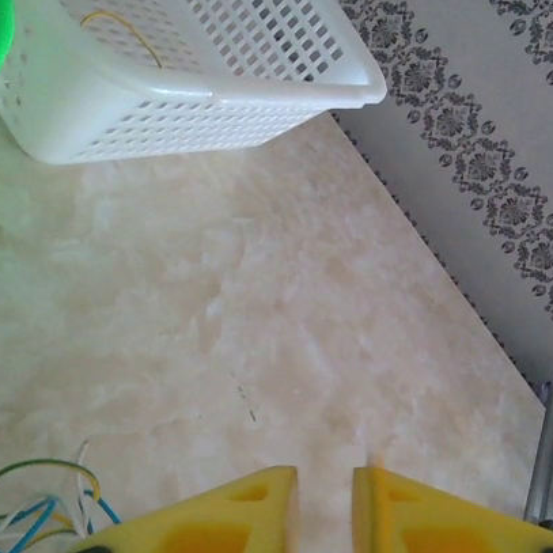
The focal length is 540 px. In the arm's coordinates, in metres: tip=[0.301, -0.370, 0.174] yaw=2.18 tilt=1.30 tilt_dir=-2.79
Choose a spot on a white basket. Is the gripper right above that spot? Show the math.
White basket: pixel (256, 45)
Spot straight below the gripper: below the picture
Offset right in the picture ≈ 0.010 m
Offset up in the picture ≈ 0.380 m
Picture right, in the arm's axes = (cos(yaw), sin(yaw)) = (cos(2.18), sin(2.18)) = (-0.572, 0.820)
Picture up, in the arm's axes = (-sin(yaw), cos(yaw)) = (-0.820, -0.572)
Move = offset right × picture right + offset up × picture up = 0.010 × (-0.572, 0.820) + 0.380 × (-0.820, -0.572) = (-0.317, -0.209) m
Goal = tip + move = (0.301, -0.370) + (-0.317, -0.209) = (-0.016, -0.579) m
Distance to move = √((-0.317)² + (-0.209)²) = 0.380 m
Lined up (within 0.02 m)? 0.380 ≥ 0.02, so no
